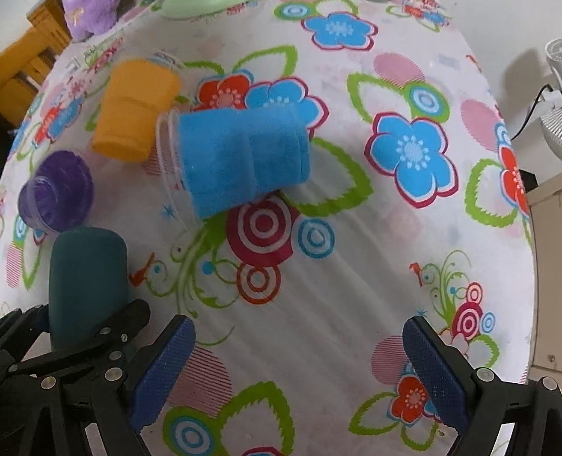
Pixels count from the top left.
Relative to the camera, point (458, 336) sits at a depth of 14.7 centimeters.
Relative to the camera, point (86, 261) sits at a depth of 13.4 centimeters.
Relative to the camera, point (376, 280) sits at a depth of 16.4 centimeters.
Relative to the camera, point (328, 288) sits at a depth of 16.6 centimeters.
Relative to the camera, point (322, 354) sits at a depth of 15.6 centimeters.
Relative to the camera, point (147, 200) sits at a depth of 19.4 centimeters.
